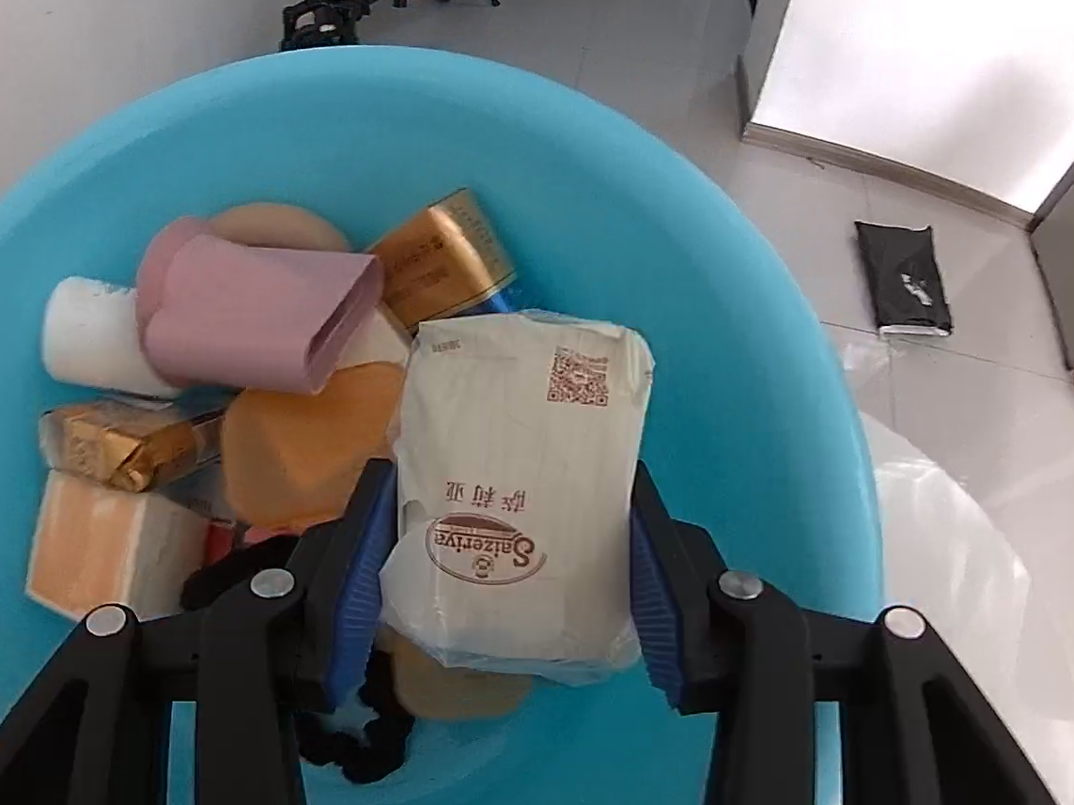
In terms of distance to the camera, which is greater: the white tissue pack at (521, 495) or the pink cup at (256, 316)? the pink cup
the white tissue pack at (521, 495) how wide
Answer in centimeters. 4.6 centimeters
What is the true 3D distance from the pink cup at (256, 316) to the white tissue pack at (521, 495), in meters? 0.094 meters
